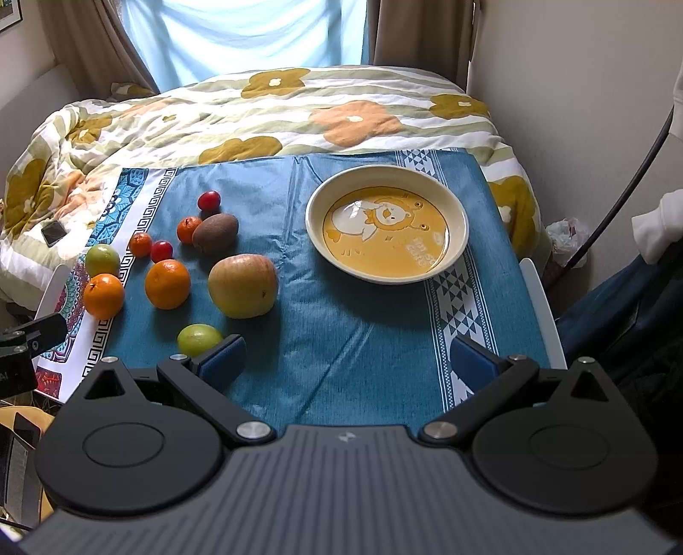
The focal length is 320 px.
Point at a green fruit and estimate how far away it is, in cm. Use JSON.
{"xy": [197, 338], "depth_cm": 27.2}
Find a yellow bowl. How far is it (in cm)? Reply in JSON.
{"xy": [347, 182], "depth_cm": 43.2}
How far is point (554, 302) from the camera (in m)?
0.892
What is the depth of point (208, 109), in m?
1.038
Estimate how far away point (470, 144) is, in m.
0.824
